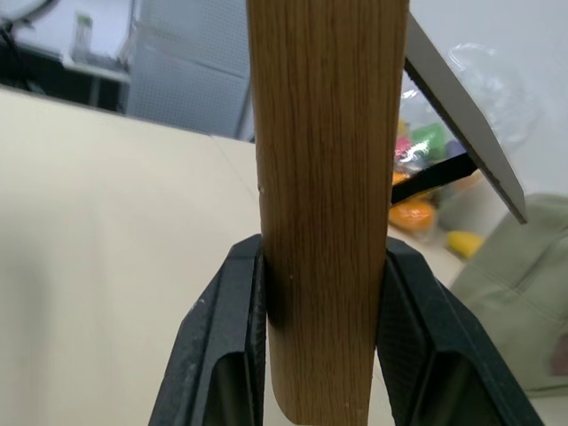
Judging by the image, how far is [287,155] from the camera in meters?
0.070

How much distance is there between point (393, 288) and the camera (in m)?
0.074

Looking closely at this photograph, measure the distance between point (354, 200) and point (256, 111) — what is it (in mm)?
27

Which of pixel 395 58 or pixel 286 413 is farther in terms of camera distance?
pixel 286 413

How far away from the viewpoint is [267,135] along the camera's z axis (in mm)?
70

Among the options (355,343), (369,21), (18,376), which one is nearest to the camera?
(369,21)

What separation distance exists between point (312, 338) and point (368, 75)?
60 millimetres

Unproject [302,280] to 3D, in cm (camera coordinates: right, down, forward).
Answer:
(0.5, 1.5, 7.9)

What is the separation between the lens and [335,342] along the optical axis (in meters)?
0.085

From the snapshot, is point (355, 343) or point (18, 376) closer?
point (355, 343)

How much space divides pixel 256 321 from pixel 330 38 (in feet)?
0.174

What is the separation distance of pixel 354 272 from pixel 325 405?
0.044m

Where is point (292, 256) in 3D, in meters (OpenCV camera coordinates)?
(0.003, 0.009, 0.077)

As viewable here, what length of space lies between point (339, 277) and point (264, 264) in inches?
0.71

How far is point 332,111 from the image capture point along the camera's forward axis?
0.066 meters

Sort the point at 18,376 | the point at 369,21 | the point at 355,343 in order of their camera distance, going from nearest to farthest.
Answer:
1. the point at 369,21
2. the point at 355,343
3. the point at 18,376

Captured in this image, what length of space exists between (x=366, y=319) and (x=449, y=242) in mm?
530

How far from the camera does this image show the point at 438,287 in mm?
69

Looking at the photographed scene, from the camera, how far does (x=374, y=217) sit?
73 millimetres

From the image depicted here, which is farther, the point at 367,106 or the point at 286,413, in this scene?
the point at 286,413

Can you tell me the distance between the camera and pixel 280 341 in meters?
0.091

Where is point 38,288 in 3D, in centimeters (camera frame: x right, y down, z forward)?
(-15.0, 4.7, 21.5)

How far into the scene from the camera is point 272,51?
6.4 centimetres
